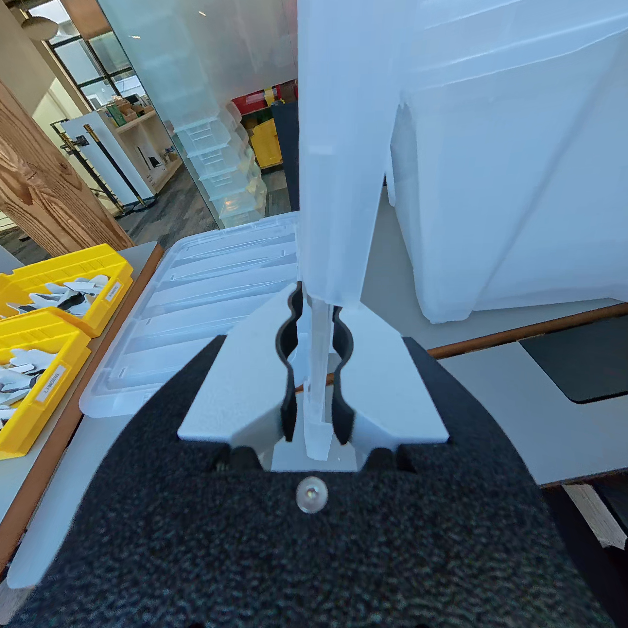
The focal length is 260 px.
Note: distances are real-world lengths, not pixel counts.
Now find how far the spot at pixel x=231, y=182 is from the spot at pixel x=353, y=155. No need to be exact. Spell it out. two hundred forty-five centimetres
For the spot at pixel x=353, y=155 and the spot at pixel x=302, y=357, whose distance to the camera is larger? the spot at pixel x=302, y=357
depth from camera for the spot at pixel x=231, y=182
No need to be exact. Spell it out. two hundred eighteen centimetres
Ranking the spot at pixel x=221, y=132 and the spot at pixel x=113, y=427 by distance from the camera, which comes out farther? the spot at pixel x=221, y=132
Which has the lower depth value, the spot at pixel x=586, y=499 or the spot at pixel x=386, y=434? the spot at pixel x=386, y=434
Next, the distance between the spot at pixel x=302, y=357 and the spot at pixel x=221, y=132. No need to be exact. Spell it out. two hundred sixteen centimetres
